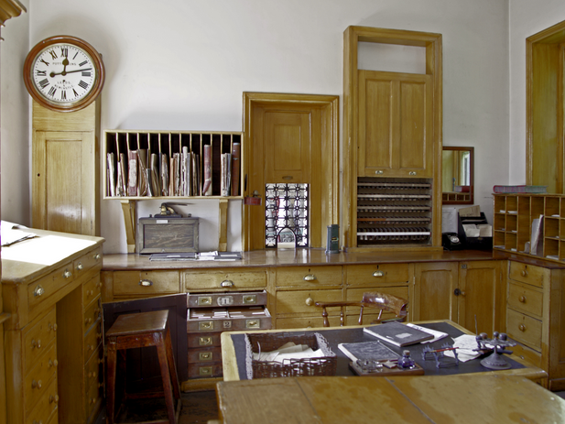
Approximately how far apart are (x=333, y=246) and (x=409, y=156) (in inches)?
49.3

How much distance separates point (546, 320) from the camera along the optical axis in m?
3.63

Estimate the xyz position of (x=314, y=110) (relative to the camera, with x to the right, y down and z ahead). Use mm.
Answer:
(343, -1083, 4657)

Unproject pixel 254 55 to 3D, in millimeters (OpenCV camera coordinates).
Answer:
(-283, -1564, 4370)

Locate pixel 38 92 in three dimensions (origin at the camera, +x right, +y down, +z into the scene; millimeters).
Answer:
(-2171, -1058, 3908)

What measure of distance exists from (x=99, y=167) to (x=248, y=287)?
1826 mm

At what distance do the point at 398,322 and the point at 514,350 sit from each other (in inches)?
85.6

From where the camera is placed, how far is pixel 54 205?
13.0ft

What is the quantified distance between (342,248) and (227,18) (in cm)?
257

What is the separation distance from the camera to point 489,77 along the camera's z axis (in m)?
4.84

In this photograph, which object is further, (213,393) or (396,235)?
(396,235)

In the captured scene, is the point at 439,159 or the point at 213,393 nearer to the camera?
the point at 213,393

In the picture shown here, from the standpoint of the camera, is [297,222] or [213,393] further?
[297,222]

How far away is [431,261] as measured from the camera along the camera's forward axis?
3989mm

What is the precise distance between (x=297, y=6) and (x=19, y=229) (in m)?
3.27

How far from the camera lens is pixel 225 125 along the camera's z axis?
4358 mm

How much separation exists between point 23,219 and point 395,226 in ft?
11.8

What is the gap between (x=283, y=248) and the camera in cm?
464

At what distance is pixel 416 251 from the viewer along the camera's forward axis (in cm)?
452

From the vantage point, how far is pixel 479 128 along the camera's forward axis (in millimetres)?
4844

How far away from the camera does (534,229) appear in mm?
4010
